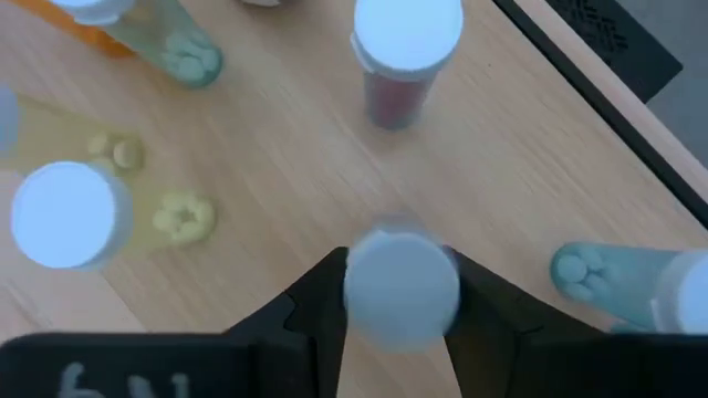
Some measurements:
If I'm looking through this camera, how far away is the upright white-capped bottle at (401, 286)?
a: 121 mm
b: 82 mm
b
